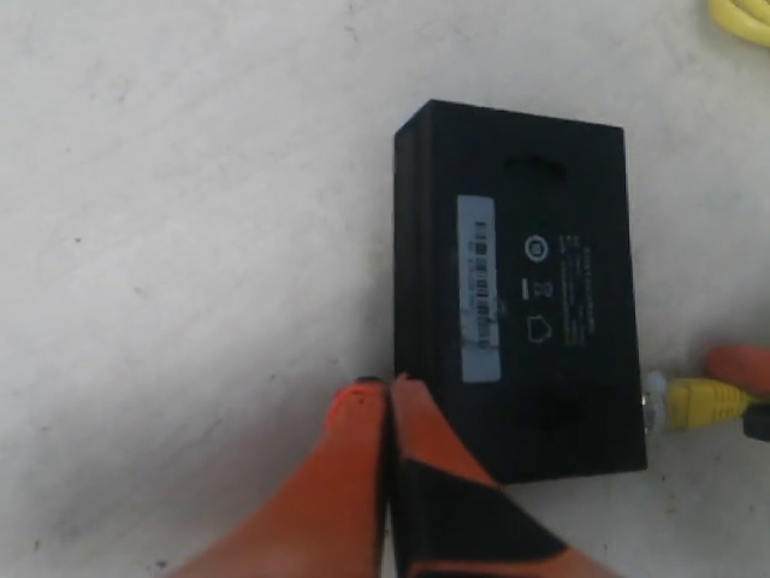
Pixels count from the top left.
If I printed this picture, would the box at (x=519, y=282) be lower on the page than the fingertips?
No.

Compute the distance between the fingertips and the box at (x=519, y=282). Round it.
Distance is 0.04 m.

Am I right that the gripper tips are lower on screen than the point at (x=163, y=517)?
No.

